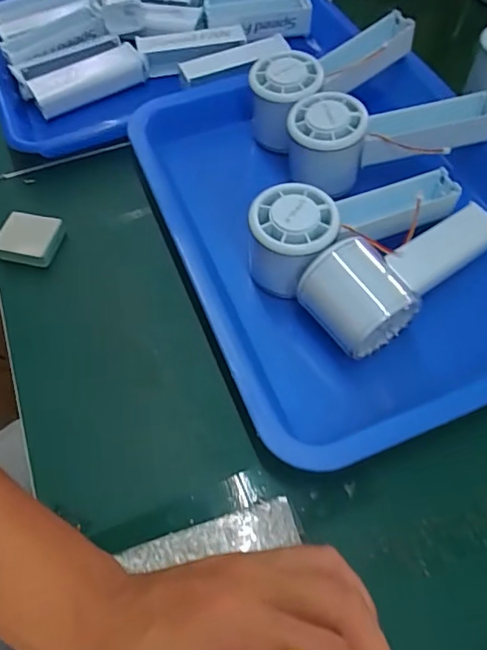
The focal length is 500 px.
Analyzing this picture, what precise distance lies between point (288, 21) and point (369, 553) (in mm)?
477

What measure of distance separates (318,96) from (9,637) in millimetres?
380

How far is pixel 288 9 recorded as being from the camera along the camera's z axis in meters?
0.492

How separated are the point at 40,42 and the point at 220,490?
44.4 cm

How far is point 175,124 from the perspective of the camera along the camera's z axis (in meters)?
0.428

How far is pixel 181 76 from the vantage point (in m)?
0.472

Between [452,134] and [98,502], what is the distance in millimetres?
354

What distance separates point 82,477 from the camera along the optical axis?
29.3 cm

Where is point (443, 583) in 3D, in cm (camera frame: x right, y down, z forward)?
(10.7, 13.9, 27.1)

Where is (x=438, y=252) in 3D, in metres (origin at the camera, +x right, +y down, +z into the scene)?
(0.131, -0.048, 0.338)

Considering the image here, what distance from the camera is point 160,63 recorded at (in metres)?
0.475

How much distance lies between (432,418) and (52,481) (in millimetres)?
219

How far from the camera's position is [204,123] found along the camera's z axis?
1.432 feet

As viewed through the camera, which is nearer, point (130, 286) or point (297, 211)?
point (297, 211)

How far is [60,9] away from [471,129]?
16.07 inches

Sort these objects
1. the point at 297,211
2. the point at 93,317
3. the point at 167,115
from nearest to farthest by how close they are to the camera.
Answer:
the point at 297,211
the point at 93,317
the point at 167,115

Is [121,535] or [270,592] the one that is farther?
[121,535]

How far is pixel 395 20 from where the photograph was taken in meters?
0.433

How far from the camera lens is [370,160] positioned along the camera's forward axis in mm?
390

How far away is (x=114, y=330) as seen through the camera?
1.125 feet

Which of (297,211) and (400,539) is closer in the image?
(400,539)

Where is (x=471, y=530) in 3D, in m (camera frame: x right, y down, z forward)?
(0.127, 0.114, 0.280)

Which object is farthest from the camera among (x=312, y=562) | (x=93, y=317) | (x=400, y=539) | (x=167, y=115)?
(x=167, y=115)
